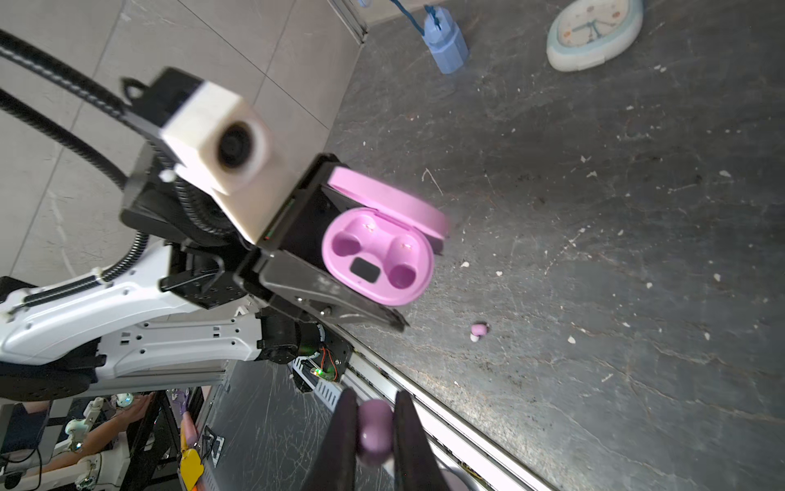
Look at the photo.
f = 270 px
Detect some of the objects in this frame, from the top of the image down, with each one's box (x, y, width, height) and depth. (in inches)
white and blue clock: [547, 0, 97, 72], 15.0 in
blue plastic bottle: [423, 7, 46, 67], 19.6 in

